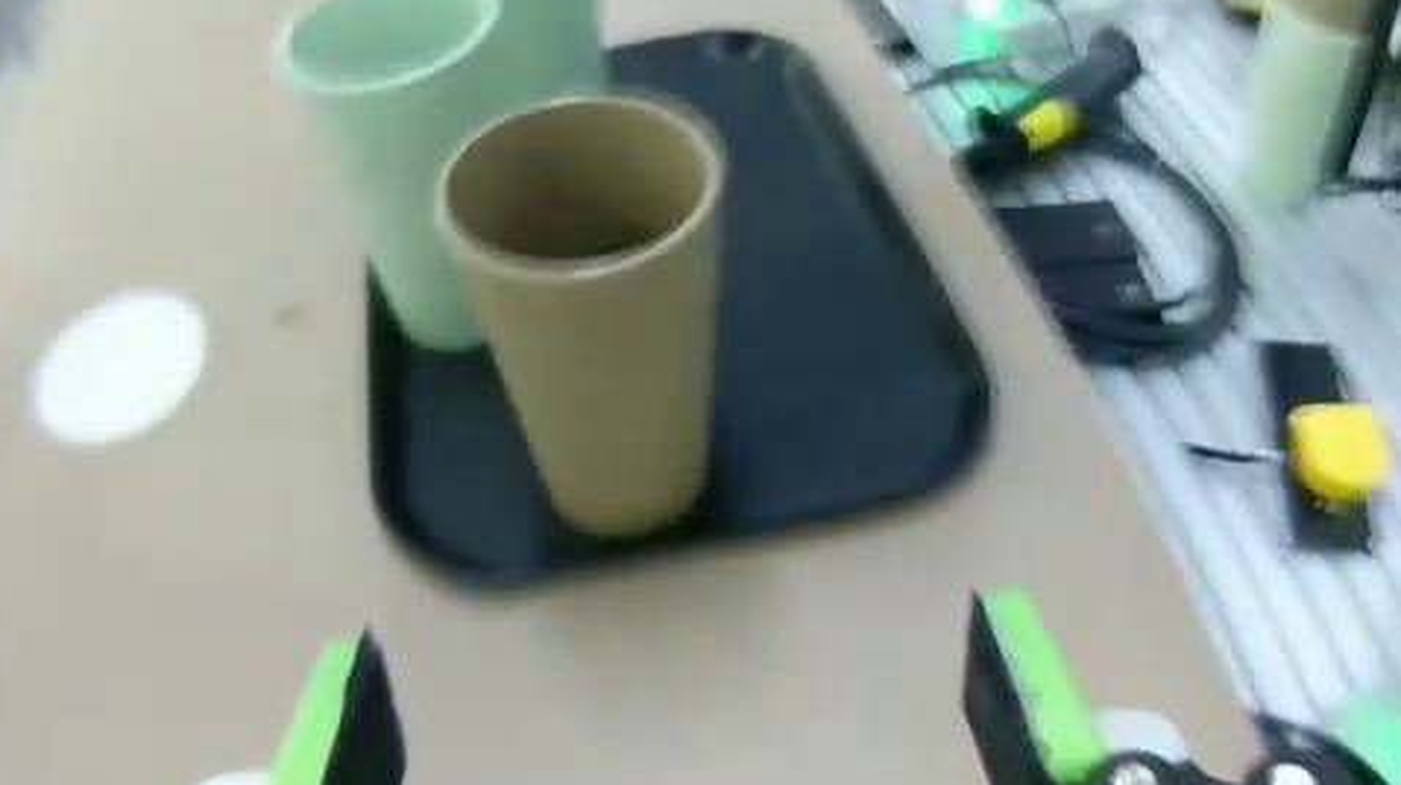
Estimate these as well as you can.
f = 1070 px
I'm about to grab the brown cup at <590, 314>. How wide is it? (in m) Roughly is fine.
0.08 m
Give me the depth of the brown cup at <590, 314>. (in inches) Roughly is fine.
12 in
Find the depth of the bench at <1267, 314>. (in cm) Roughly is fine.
63 cm
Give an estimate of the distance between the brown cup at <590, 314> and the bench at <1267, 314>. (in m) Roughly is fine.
0.56 m
